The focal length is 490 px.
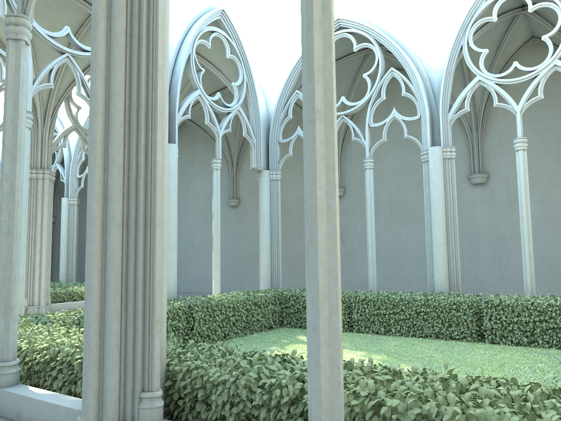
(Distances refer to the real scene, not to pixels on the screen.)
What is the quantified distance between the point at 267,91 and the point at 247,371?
12.0m

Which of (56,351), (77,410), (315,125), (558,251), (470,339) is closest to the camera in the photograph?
(315,125)

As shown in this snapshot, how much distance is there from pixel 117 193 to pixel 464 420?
2584 mm

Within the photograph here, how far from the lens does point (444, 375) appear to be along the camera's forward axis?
3245 mm

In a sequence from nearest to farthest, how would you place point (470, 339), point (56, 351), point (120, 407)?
point (120, 407) → point (56, 351) → point (470, 339)

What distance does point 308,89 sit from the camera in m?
2.72

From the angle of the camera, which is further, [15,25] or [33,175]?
[33,175]

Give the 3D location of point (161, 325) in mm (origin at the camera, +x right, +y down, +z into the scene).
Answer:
(-899, 866, 3666)

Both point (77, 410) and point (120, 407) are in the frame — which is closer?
point (120, 407)

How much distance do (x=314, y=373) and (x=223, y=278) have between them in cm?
1710

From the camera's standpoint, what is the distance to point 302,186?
17649 mm

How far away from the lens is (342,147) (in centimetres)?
1675

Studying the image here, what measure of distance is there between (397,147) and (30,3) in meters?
12.6

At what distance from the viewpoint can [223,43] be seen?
1202 centimetres

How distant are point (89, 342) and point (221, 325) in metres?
6.47

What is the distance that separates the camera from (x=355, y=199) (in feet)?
53.9

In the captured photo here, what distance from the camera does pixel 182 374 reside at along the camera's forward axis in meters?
3.62

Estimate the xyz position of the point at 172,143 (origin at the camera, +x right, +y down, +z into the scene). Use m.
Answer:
(-2.22, -1.36, 9.96)

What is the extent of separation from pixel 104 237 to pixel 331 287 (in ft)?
5.62

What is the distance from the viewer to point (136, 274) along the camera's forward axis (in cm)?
339

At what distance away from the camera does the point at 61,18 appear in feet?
38.3

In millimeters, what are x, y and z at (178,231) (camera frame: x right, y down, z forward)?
(-4386, 887, 20966)

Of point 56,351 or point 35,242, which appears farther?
point 35,242
